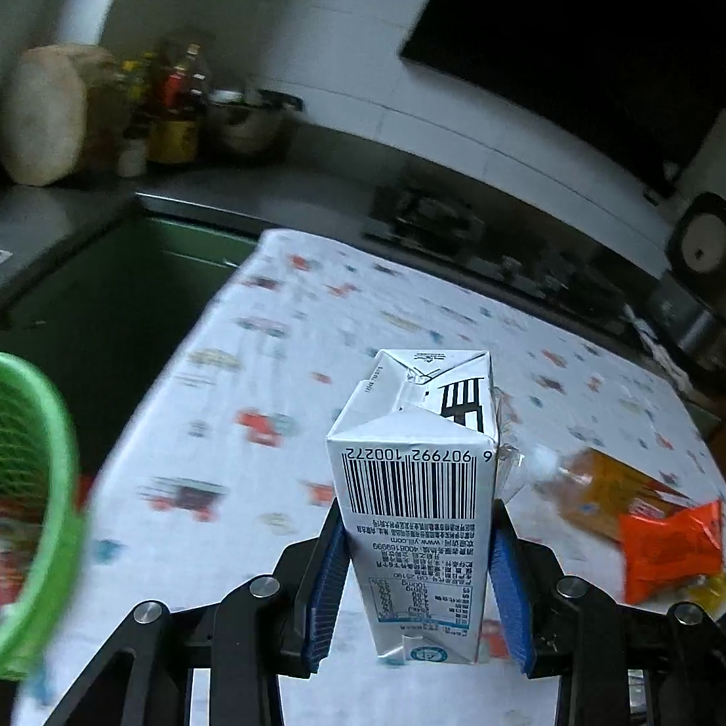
- Moving the orange wrapper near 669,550 so it sits at the white carton near 414,437: farther from the camera, or closer to the camera?
- closer
- In this photo, which way must the white carton near 414,437 travel vertically to reach the orange wrapper: up or down?
- down
- Is the white carton near 414,437 too wide for the jaws at an opening of 2 cm? (yes/no)
- yes
